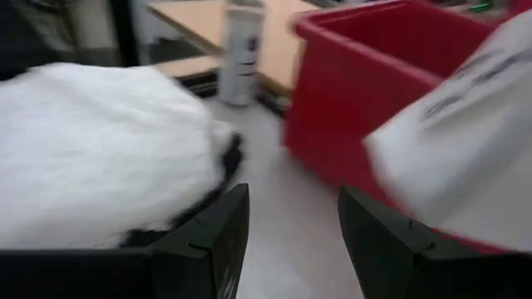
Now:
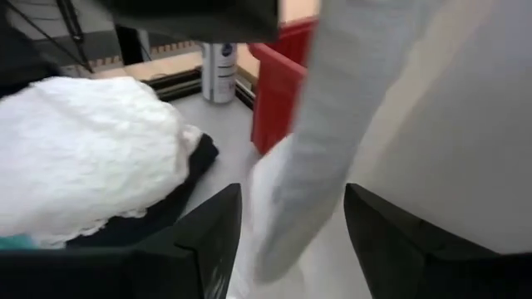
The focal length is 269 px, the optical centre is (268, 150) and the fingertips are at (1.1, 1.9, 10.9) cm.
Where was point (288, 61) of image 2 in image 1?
[345, 40]
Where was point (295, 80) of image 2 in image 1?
[354, 64]
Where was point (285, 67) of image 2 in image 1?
[340, 47]
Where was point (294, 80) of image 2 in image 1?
[353, 63]
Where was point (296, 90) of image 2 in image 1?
[355, 78]
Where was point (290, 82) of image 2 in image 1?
[347, 66]
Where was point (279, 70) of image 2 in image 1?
[332, 50]
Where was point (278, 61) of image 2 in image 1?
[332, 41]
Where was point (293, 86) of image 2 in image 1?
[352, 72]
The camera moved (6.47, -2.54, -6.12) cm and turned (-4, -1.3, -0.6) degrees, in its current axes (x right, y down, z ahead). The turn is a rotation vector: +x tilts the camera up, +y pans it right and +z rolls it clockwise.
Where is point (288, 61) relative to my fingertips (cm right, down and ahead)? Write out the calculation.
Same point in image 1: (345, 40)
Lens distortion: small
Without the rotation = (345, 40) rotated by (4, 1.3, 0.6) degrees = (356, 17)
Disparity in x = 356 − 288 = 68 px
Pixels from centre = 356 − 268 = 88 px
Depth = (focal length × move right − pixels from centre × move ahead) ÷ disparity = (269 × 6.47 − 88 × (-6.12)) ÷ 68 = (1740.43 − (-538.56)) ÷ 68 = 2278.99 ÷ 68 = 33.5 cm
Right of the camera = (x − centre x) × depth ÷ focal length = (288 − 268) × 33.5 ÷ 269 = 2.5 cm
Down from the camera = (y − centre y) × depth ÷ focal length = (61 − 150) × 33.5 ÷ 269 = -11.1 cm
Offset = (right, down, depth) − fingertips = (2.5, -11.1, 33.5) − (1.1, 1.9, 10.9) = (1.4, -13.0, 22.6) cm
Between the fingers? no
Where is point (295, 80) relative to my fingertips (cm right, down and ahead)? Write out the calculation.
Same point in image 1: (354, 64)
Lens distortion: small
Without the rotation = (354, 64) rotated by (4, 1.3, 0.6) degrees = (364, 43)
Disparity in x = 364 − 295 = 69 px
Pixels from centre = 364 − 268 = 96 px
Depth = (focal length × move right − pixels from centre × move ahead) ÷ disparity = (269 × 6.47 − 96 × (-6.12)) ÷ 69 = (1740.43 − (-587.52)) ÷ 69 = 2327.95 ÷ 69 = 33.7 cm
Right of the camera = (x − centre x) × depth ÷ focal length = (295 − 268) × 33.7 ÷ 269 = 3.4 cm
Down from the camera = (y − centre y) × depth ÷ focal length = (80 − 150) × 33.7 ÷ 269 = -8.8 cm
Offset = (right, down, depth) − fingertips = (3.4, -8.8, 33.7) − (1.1, 1.9, 10.9) = (2.3, -10.7, 22.8) cm
Between the fingers? no
